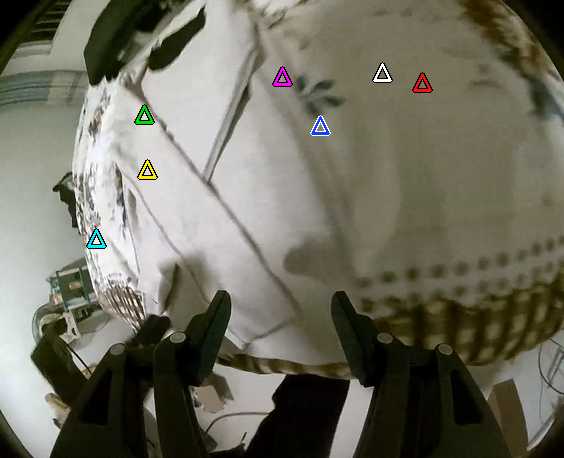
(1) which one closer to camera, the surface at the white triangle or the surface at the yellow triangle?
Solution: The surface at the white triangle is in front.
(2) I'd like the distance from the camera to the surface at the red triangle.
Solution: Close to 8 cm.
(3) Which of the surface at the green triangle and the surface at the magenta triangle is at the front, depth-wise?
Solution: The surface at the magenta triangle, it seems.
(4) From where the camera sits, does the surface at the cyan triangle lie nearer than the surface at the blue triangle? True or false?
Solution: False.
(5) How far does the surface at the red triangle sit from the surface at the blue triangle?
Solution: Approximately 7 cm.
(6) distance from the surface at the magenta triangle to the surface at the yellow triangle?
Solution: Close to 17 cm.
